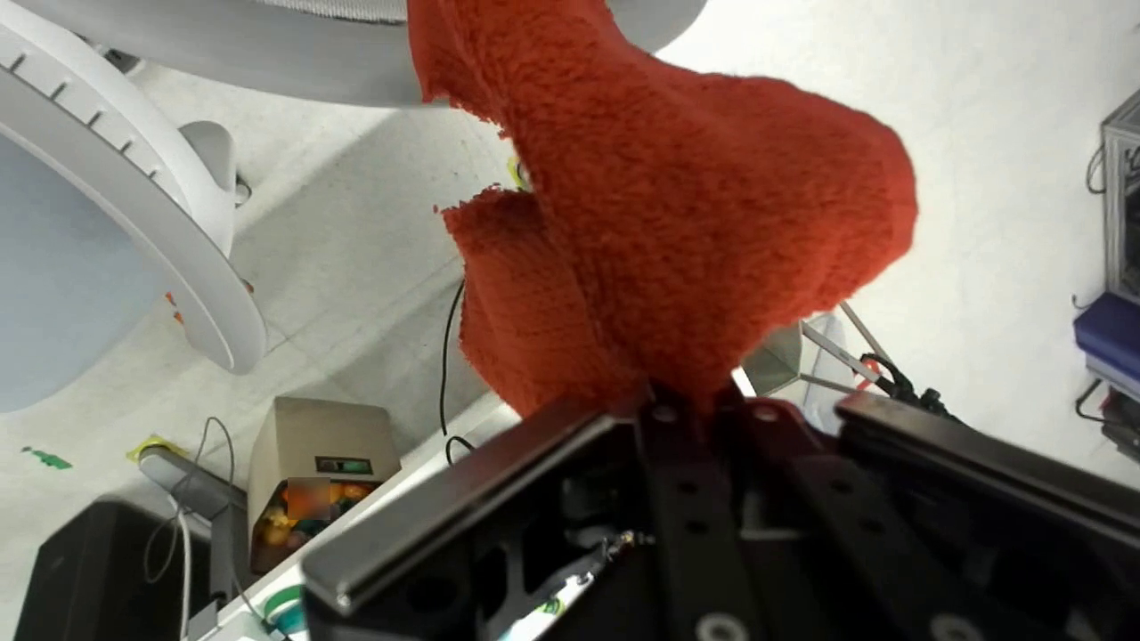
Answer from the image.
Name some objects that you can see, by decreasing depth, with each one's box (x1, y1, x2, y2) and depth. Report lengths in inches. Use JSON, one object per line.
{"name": "gray metal frame", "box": [138, 446, 254, 602], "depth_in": 59.5}
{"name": "beige box", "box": [248, 397, 401, 573], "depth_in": 55.0}
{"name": "white plastic chair", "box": [0, 0, 266, 411], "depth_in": 16.9}
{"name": "gray metal frame", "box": [15, 0, 706, 107], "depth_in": 12.9}

